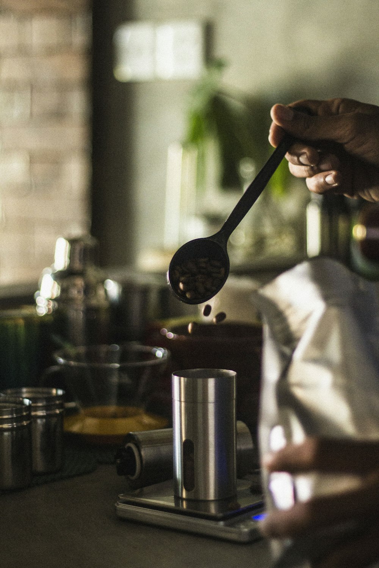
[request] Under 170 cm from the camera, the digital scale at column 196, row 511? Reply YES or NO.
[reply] YES.
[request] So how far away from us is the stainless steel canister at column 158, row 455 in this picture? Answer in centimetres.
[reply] 90.7
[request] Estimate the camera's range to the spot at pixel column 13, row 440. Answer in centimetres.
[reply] 90.9
